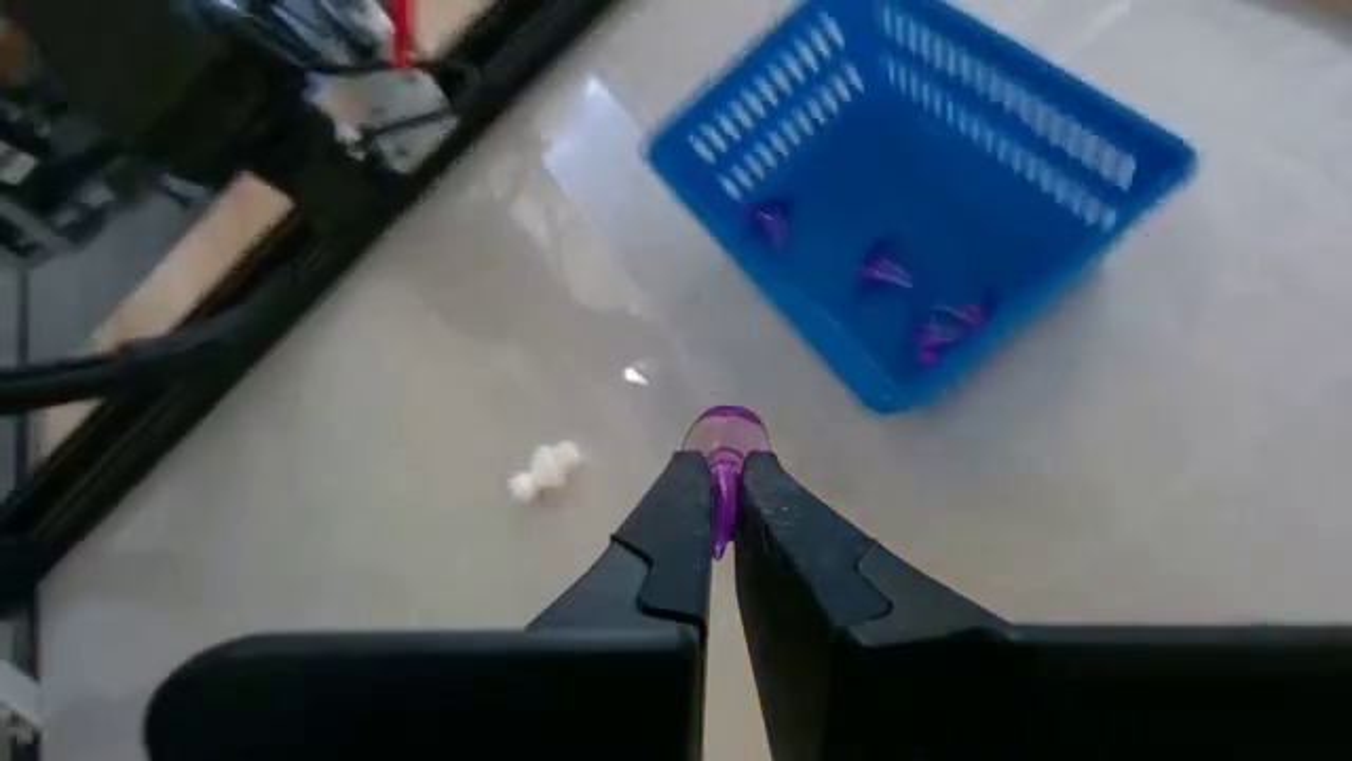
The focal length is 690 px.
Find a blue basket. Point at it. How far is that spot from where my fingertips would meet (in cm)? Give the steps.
Where the fingertips would meet: pixel (738, 493), depth: about 10.9 cm
Blue basket: pixel (894, 146), depth: about 29.0 cm
Ahead = object depth - fingertip depth = 29.0 - 10.9 = 18.1 cm
Right of the fingertips: about 8.4 cm
Down from the fingertips: about -11.6 cm
Straight-line distance = sqrt(ahead^2 + right^2 + down^2) = sqrt(18.1^2 + 8.4^2 + (-11.6)^2) = 23.1 cm
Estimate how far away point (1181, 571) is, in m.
0.205
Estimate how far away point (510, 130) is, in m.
0.416
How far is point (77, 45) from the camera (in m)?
0.290
